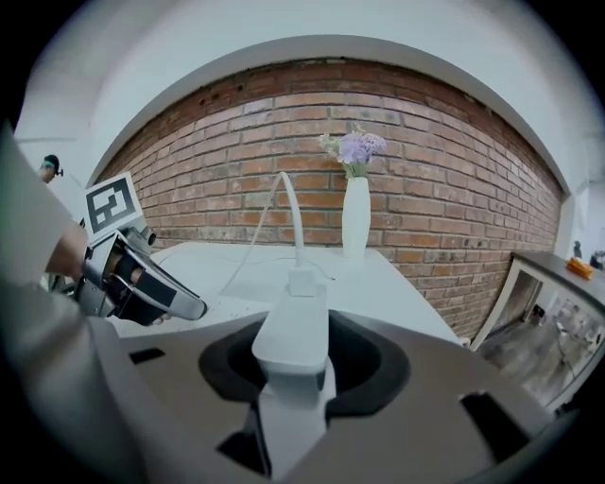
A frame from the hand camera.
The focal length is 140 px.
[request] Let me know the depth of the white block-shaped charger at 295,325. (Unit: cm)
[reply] Looks like 7.5cm.
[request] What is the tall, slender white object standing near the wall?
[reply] A flower vase
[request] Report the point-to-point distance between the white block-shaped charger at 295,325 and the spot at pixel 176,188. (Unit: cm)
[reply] Just about 78.1cm.
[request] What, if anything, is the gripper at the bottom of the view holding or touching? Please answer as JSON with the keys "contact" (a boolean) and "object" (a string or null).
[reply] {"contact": true, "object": "white block-shaped device with a white cable"}
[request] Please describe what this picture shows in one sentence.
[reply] A fisheye view from a gripper shows a white block-shaped device with a cable in the foreground, a white table with a vase of purple flowers against a brick wall, and another gripper bearing a black-and-white square marker on the left.
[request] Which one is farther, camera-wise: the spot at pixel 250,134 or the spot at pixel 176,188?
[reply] Looks like the spot at pixel 176,188.
